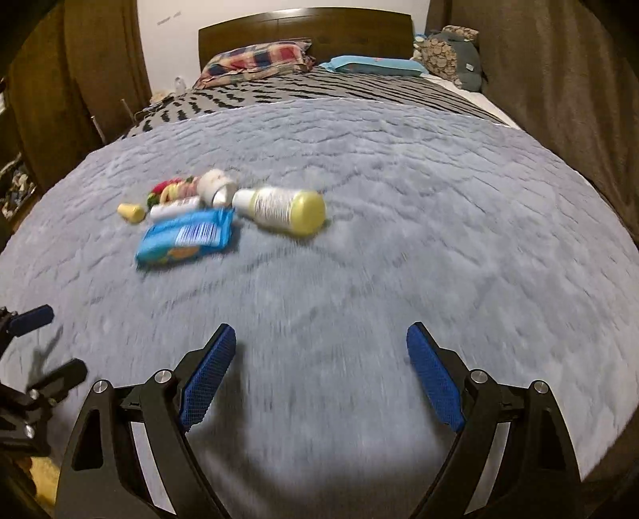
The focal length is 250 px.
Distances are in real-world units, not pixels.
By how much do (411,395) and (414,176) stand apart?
21.3 centimetres

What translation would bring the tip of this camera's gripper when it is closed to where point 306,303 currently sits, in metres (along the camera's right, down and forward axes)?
(-0.008, -0.014, 0.009)

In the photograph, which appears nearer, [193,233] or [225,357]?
[225,357]

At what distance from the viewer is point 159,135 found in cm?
44.4

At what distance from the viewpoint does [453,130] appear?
0.36 m

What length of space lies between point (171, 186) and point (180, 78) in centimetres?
191.6

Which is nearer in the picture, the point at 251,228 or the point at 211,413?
the point at 211,413

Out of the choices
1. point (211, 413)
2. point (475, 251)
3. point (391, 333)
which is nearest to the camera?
point (211, 413)

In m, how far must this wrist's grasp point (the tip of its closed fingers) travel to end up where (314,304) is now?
0.02

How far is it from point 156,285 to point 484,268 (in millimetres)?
243

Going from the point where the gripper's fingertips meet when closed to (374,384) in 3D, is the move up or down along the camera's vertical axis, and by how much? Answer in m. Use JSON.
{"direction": "down", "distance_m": 0.022}

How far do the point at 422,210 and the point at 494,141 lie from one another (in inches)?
14.46

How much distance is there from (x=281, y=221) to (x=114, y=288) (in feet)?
0.53

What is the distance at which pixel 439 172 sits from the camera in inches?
9.65

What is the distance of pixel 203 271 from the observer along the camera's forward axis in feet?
0.53

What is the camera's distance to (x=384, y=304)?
13.4cm

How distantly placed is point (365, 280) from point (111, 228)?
0.962ft

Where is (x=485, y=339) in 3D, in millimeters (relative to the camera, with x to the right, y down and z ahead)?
(97, 44, 114)

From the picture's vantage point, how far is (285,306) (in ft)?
0.45

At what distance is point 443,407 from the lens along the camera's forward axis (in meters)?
0.07

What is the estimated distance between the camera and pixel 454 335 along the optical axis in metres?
0.12

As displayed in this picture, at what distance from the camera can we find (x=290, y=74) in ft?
3.31

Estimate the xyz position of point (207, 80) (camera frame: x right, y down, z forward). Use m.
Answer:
(-0.632, -1.042, 1.010)

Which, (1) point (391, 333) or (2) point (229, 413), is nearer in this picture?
(2) point (229, 413)

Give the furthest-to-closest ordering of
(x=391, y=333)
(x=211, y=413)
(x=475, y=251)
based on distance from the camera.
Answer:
(x=475, y=251), (x=391, y=333), (x=211, y=413)

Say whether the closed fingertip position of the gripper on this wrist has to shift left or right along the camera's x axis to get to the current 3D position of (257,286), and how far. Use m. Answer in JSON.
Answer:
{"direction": "left", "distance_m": 0.039}

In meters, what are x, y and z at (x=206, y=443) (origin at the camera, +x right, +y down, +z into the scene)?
(-0.055, 0.088, 0.086)
